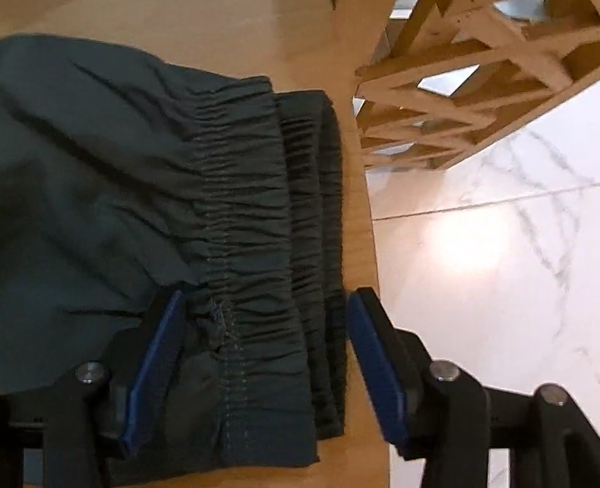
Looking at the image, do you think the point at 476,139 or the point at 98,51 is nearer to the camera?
the point at 98,51

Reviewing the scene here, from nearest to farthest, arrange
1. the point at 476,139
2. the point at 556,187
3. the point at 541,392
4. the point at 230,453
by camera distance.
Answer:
the point at 541,392, the point at 230,453, the point at 476,139, the point at 556,187

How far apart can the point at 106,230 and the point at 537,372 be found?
82.8 cm

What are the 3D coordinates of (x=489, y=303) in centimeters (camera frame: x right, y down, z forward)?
(35.5, 11.9, 67.0)

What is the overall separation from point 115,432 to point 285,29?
0.466 ft

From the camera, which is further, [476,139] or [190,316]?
[476,139]

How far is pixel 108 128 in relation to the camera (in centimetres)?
11.5

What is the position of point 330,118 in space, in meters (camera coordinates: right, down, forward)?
(0.011, -0.042, 0.127)

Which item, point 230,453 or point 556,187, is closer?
point 230,453

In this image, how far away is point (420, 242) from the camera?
669 millimetres

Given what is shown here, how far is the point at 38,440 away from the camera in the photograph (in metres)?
0.062

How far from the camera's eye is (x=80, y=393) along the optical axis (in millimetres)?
68

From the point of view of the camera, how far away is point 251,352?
4.54 inches

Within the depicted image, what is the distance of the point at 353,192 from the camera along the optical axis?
0.450 feet

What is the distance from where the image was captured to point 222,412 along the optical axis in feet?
0.370

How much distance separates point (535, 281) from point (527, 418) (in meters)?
0.733

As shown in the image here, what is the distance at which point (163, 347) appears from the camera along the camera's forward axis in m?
0.092

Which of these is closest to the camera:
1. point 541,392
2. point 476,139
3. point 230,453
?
point 541,392

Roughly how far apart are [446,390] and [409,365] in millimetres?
13

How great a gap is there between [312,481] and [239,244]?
98 mm

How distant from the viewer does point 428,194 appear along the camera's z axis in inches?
26.45

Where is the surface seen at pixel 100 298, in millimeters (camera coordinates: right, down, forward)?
(-67, 20, 120)

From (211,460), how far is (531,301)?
2.434ft
